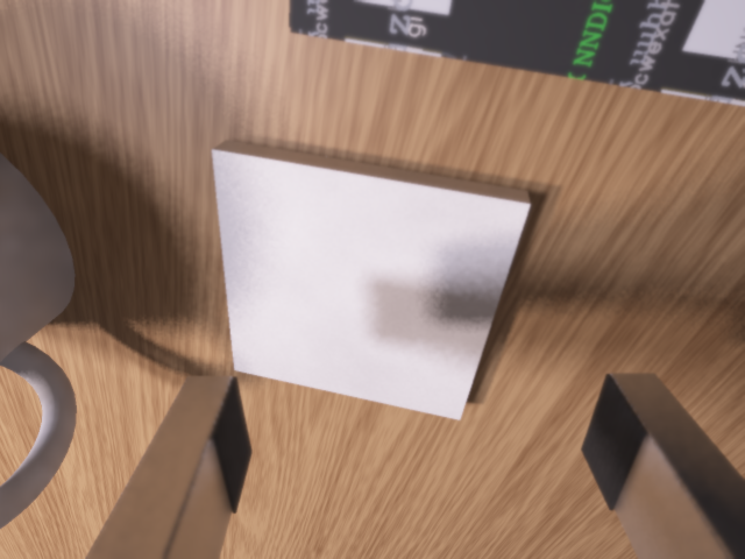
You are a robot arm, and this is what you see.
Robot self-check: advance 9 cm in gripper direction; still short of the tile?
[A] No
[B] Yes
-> [A]
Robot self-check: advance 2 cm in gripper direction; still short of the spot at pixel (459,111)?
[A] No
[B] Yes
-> [B]
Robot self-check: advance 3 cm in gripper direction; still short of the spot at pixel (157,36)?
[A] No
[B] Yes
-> [B]
